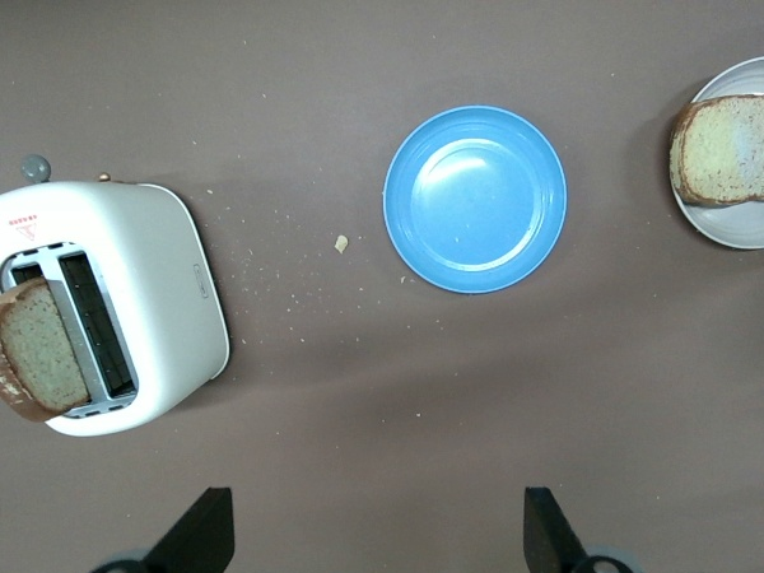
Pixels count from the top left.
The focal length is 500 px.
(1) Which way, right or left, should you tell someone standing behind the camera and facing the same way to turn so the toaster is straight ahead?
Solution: Left
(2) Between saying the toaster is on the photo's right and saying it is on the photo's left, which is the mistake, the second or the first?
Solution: The first
